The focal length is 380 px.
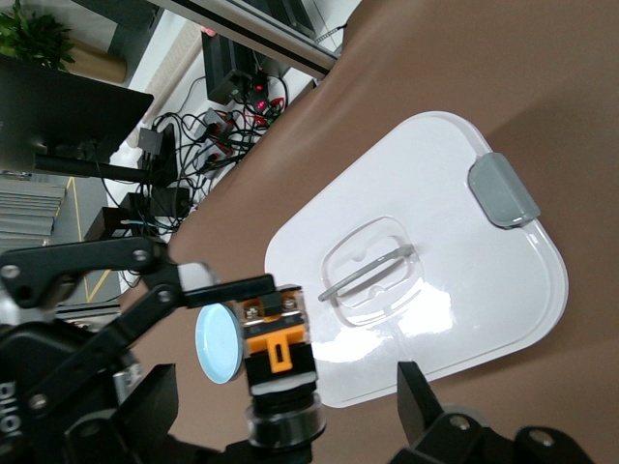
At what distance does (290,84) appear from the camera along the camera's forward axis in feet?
2.40

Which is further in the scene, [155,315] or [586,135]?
[586,135]

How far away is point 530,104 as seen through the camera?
43.2cm

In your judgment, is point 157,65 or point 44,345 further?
point 157,65

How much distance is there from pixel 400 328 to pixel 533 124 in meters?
0.28

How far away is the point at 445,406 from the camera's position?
0.48 metres

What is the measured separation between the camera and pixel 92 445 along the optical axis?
97mm

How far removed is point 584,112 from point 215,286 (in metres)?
0.42

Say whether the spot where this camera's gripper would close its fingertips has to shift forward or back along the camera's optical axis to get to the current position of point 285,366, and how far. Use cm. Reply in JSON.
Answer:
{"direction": "forward", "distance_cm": 2.5}

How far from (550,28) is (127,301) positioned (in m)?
1.30

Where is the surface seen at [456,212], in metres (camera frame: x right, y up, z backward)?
(0.128, 0.019, -0.330)

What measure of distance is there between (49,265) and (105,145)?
941mm

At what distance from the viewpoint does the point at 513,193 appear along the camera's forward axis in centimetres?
29.7

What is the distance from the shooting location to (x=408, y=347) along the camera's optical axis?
36.1 cm

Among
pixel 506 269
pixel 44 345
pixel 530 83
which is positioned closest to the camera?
pixel 44 345

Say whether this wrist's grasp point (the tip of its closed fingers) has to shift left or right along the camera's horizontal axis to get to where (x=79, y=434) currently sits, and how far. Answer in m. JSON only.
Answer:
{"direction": "left", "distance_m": 0.052}

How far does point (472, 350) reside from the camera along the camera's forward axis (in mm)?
320

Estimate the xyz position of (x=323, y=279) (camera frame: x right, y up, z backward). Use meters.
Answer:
(0.014, -0.054, -0.439)

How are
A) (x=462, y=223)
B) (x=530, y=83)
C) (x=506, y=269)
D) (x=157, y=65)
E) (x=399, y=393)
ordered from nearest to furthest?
(x=399, y=393), (x=506, y=269), (x=462, y=223), (x=530, y=83), (x=157, y=65)

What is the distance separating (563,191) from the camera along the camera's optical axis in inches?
16.05

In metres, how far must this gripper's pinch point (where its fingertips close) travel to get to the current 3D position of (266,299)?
0.05

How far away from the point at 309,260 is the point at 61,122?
0.77 metres

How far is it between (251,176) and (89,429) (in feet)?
2.35

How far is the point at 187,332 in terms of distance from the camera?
972 millimetres

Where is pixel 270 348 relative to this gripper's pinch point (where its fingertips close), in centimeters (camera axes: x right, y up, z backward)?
(-1.0, 0.1, -2.6)

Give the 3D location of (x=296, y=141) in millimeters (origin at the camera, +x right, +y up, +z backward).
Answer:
(-29, 172, -699)
